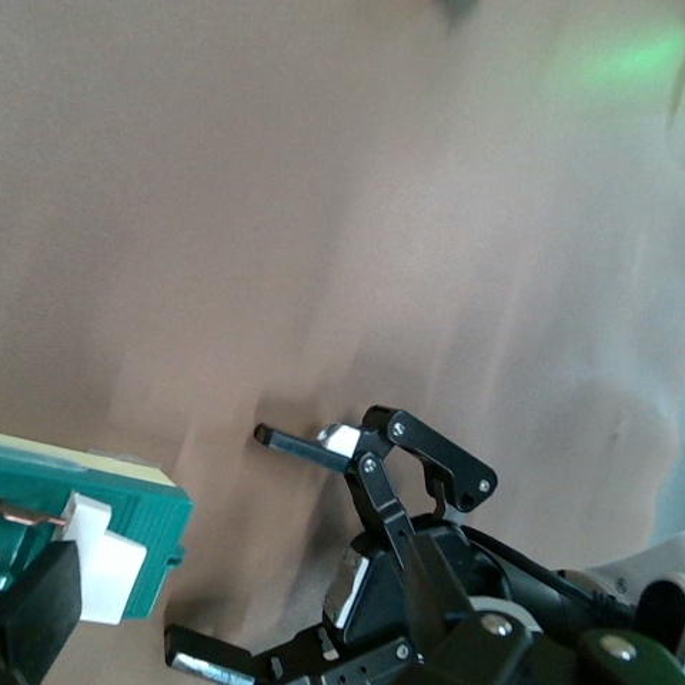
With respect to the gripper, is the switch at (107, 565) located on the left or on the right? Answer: left
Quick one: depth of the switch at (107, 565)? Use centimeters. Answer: 16.0
